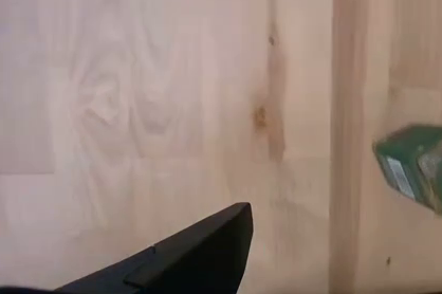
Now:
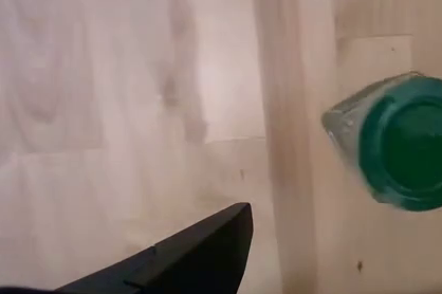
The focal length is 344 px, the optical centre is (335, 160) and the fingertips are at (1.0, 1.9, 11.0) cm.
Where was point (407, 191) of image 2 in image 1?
out of view
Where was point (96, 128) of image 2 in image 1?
[198, 141]
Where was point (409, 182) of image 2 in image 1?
out of view
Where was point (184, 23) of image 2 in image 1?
[279, 66]
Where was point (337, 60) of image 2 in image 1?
[389, 103]
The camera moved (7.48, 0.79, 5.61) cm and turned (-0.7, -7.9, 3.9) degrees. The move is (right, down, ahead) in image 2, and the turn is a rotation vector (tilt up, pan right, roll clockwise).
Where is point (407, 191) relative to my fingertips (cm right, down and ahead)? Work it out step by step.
In image 1: out of view, so can't triangulate
Depth ≈ 11.3 cm
Right of the camera = (x − centre x) × depth / focal length = (407 − 335) × 11.3 / 344 = 2.4 cm
Down from the camera = (y − centre y) × depth / focal length = (191 − 160) × 11.3 / 344 = 1.0 cm
From the fingertips = (right, down, depth) − fingertips = (2.4, 1.0, 11.3) − (1.0, 1.9, 11.0) = (1.4, -0.9, 0.3) cm
Between the fingers? maybe
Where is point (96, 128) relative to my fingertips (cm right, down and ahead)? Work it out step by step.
In image 1: (198, 141)
Lens distortion: small
Corrected for the turn = (198, 141) rotated by (0.7, 7.9, -3.9) degrees = (249, 145)
Disparity in x = 249 − 96 = 153 px
Pixels from centre = 249 − 335 = -86 px
Depth = (focal length × move right − pixels from centre × move ahead) / disparity = (344 × 7.48 − (-86) × 5.61) / 153 = (2573.12 − (-482.46)) / 153 = 3055.58 / 153 = 20.0 cm
Right of the camera ≈ -14.1 cm
Down from the camera ≈ -1.9 cm
From the fingertips = (right, down, depth) − fingertips = (-14.1, -1.9, 20.0) − (1.0, 1.9, 11.0) = (-15.1, -3.8, 9.0) cm
Between the fingers? no
